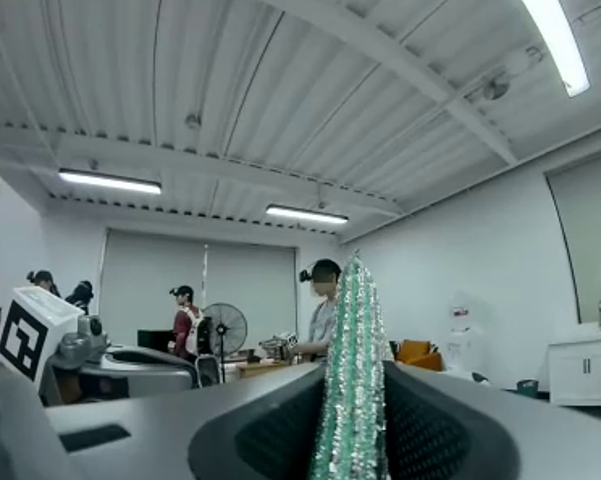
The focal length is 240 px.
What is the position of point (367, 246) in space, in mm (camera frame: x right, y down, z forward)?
(1296, 125, 4625)

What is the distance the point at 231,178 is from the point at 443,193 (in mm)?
2776

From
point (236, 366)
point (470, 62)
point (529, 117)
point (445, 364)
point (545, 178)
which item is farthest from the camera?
point (236, 366)

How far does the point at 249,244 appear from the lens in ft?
16.222

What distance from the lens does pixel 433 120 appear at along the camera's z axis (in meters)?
1.951

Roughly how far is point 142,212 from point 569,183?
6.161 m

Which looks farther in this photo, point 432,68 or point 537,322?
point 537,322

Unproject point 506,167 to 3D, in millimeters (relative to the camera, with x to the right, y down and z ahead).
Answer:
(2369, -906, 2153)

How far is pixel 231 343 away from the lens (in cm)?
372.3

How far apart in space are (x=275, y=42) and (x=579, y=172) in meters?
3.246

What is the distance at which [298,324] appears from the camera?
481.4cm

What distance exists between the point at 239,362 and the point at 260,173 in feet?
10.381

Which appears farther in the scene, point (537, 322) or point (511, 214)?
point (511, 214)

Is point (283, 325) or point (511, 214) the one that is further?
point (283, 325)

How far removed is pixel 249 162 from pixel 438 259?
9.351 ft

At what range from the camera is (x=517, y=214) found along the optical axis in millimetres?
2156

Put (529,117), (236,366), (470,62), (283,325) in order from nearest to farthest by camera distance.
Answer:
1. (470,62)
2. (529,117)
3. (236,366)
4. (283,325)

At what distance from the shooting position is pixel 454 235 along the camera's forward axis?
2.939 meters

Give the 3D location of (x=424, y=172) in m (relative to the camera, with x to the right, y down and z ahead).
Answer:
(1.573, -0.911, 2.835)

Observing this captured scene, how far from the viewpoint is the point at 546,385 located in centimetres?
151.1

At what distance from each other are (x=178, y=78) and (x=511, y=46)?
2.489m

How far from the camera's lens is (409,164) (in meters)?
2.695

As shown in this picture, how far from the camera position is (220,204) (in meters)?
3.957
